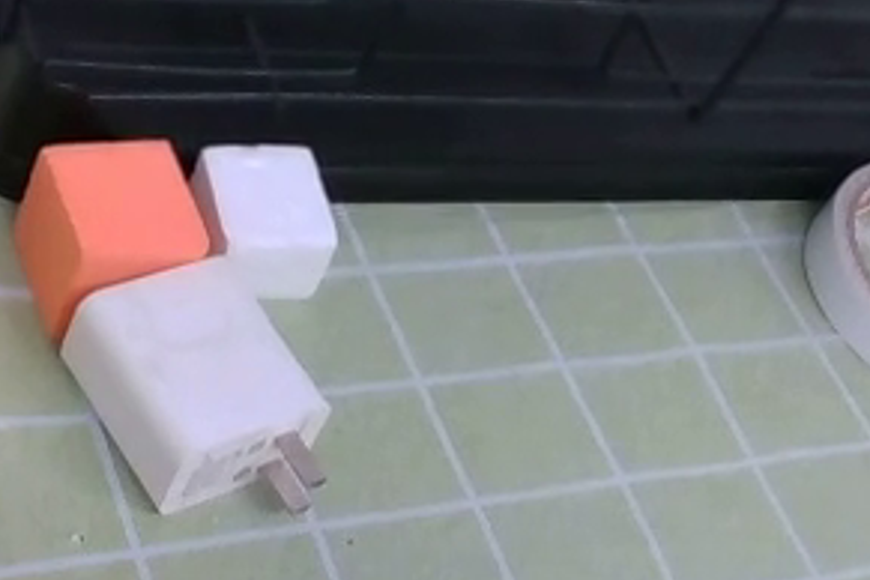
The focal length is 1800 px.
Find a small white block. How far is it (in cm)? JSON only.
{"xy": [258, 192], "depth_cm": 48.7}
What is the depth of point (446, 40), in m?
0.563
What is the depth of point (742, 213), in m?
0.599
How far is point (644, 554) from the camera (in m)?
0.490
